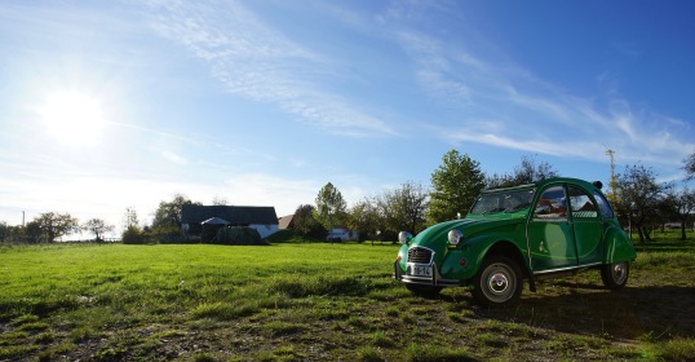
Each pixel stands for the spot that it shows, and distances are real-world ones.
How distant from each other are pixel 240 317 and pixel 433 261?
3196 millimetres

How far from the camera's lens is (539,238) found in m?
7.71

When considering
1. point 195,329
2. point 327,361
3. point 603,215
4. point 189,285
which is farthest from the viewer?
point 189,285

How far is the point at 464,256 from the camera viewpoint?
6.97 m

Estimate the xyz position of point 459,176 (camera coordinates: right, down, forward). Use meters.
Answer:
(10.05, -0.39, 39.14)

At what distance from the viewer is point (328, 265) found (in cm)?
1583

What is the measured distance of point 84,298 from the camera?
9.23 metres

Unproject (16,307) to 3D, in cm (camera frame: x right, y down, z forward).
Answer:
(-606, 231, 819)

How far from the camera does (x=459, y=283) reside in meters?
6.92

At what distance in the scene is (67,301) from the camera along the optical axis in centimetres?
856

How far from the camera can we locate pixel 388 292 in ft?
29.4

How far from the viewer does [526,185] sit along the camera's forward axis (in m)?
8.36

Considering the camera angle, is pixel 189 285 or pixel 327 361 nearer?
pixel 327 361

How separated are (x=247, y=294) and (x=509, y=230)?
5176mm

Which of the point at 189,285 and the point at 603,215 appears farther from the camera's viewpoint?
the point at 189,285

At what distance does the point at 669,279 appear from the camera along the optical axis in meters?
10.0

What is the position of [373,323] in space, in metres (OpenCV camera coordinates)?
(0.37, 2.00, 6.14)

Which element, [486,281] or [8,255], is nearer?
[486,281]

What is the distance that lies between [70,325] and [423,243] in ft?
18.5

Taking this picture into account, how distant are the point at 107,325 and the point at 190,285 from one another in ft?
13.2

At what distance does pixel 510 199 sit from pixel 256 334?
18.1ft

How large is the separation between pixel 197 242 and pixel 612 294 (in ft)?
195

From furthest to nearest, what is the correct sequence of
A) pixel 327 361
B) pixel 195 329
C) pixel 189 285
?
pixel 189 285 → pixel 195 329 → pixel 327 361
